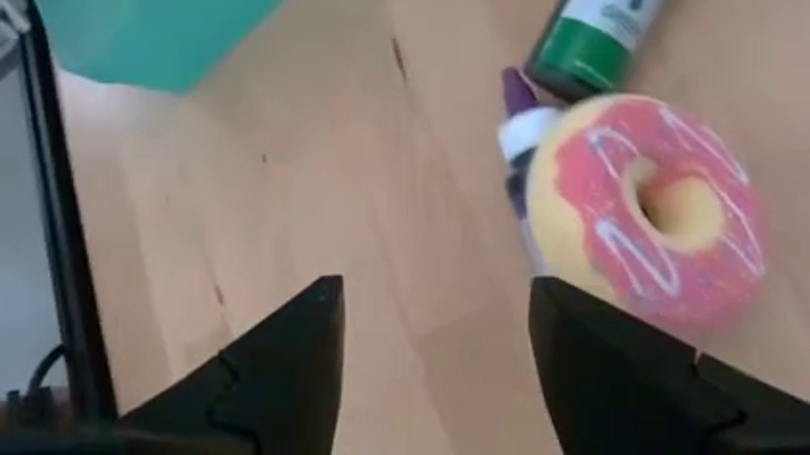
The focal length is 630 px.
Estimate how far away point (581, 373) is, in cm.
8.5
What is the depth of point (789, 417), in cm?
6.0
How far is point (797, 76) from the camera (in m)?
0.23
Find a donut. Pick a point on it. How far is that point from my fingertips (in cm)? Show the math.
Where the fingertips would meet: pixel (448, 303), depth ≈ 10.9 cm
Donut: pixel (641, 193), depth ≈ 19.7 cm
Ahead = object depth - fingertip depth = 19.7 - 10.9 = 8.8 cm
Right of the fingertips ≈ 7.0 cm
Down from the fingertips ≈ -1.9 cm
Total distance = √(ahead² + right² + down²) = √(8.8² + 7.0² + (-1.9)²) = 11.4 cm
